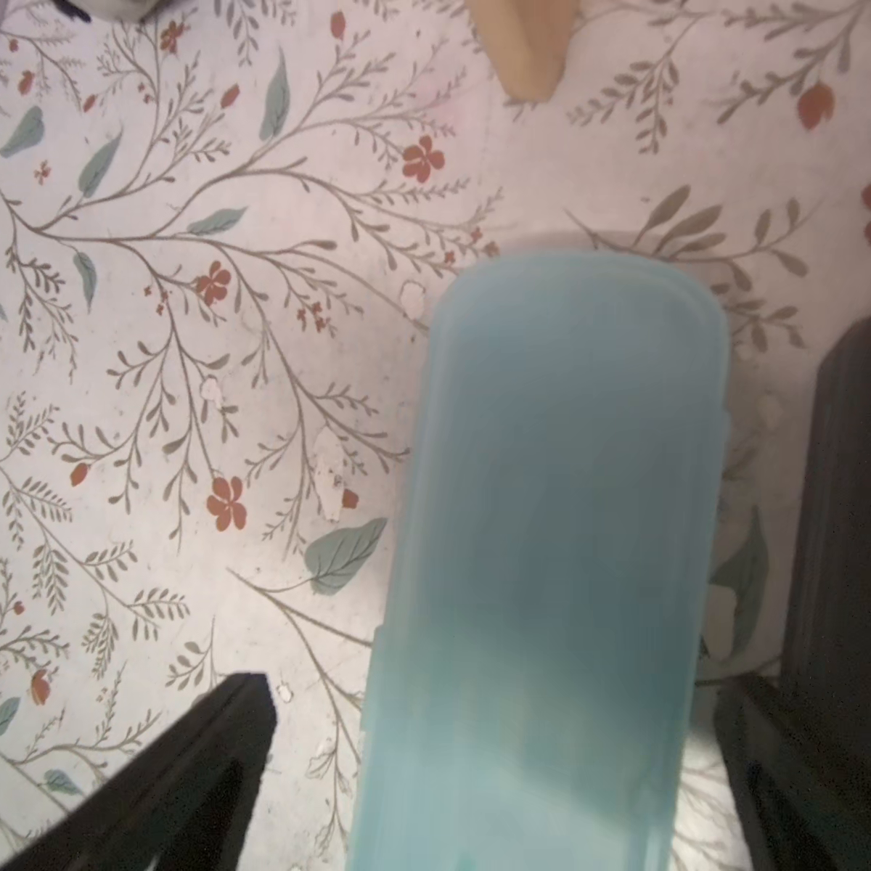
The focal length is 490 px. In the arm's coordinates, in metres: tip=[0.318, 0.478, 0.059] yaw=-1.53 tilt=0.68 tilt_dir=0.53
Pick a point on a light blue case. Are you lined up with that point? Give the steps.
Light blue case: at (536, 642)
Going straight down, the gripper lands at: (540, 656)
Gap right in the image ≈ -0.002 m
Gap up in the image ≈ 0.003 m
Image right, in the arm's axes = (cos(yaw), sin(yaw)) = (cos(-1.53), sin(-1.53)) = (0.041, -0.999)
Image up, in the arm's axes = (-sin(yaw), cos(yaw)) = (0.999, 0.041)
Move = gap right * image right + gap up * image up = -0.002 * (0.041, -0.999) + 0.003 * (0.999, 0.041) = (0.003, 0.002) m
Goal = tip + move = (0.318, 0.478) + (0.003, 0.002) = (0.321, 0.480) m
Distance to move = sqrt(0.003^2 + 0.002^2) = 0.004 m
Lined up (within 0.02 m)? 0.004 < 0.02, so yes
